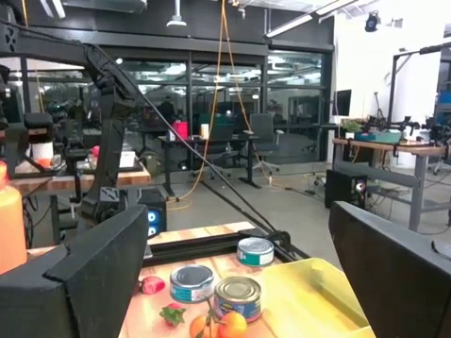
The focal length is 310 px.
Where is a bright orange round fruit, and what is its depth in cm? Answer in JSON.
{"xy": [234, 316], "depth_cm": 45.4}
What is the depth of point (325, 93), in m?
5.765
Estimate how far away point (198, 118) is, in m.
4.963
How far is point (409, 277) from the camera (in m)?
0.070
